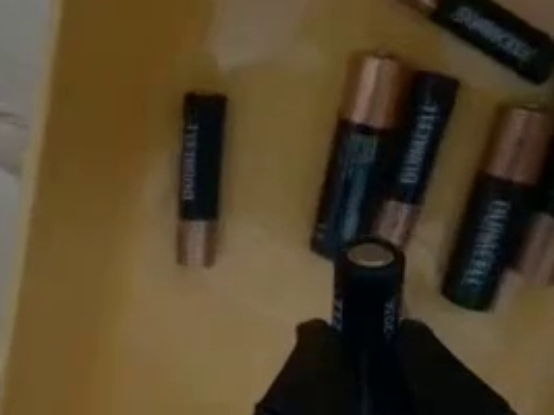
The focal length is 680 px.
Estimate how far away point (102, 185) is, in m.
0.155
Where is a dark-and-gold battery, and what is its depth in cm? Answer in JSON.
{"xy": [204, 104], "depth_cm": 16.0}
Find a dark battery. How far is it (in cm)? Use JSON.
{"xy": [434, 90], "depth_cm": 15.1}
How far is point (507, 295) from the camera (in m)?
0.172
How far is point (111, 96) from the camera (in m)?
0.144
